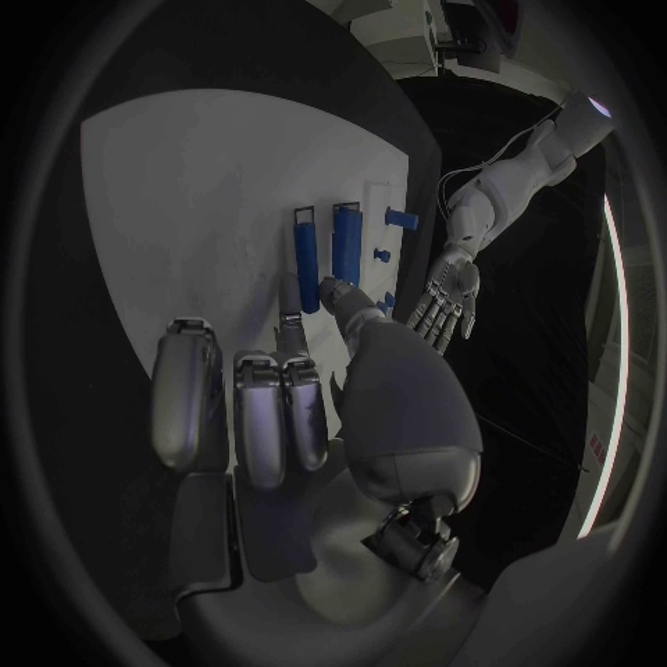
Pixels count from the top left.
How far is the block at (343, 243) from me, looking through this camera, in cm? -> That's 15.1 cm.
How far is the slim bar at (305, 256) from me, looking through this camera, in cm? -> That's 12.8 cm.
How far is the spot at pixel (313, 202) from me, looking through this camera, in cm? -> That's 14.3 cm.
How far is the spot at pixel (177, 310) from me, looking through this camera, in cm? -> That's 8.6 cm.
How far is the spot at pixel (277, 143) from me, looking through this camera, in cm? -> That's 10.2 cm.
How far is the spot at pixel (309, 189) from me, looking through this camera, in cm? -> That's 13.5 cm.
